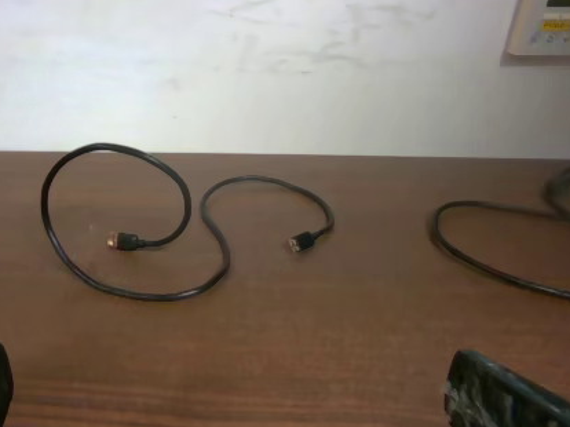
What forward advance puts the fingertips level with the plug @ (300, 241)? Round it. 30cm
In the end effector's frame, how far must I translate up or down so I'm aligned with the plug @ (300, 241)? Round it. 13cm down
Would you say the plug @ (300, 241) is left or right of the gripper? right
